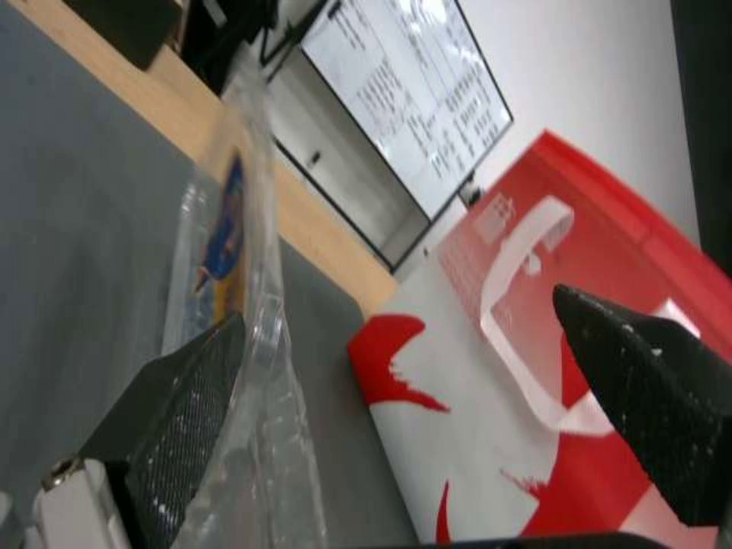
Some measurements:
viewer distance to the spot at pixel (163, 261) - 0.3 m
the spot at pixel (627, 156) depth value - 3.2 m
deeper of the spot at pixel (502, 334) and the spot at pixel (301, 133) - The spot at pixel (301, 133)
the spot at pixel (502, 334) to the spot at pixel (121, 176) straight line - 0.3 m
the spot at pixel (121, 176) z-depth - 0.3 m
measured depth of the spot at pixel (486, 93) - 2.7 m
